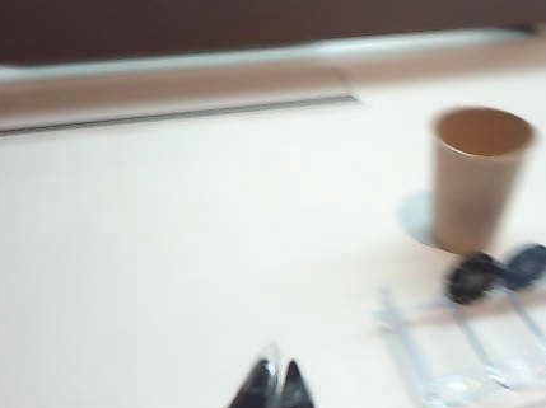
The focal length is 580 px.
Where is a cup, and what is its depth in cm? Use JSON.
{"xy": [483, 144], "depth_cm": 42.8}
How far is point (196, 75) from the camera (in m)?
0.69
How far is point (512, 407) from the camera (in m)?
0.32
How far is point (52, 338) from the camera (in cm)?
35.4
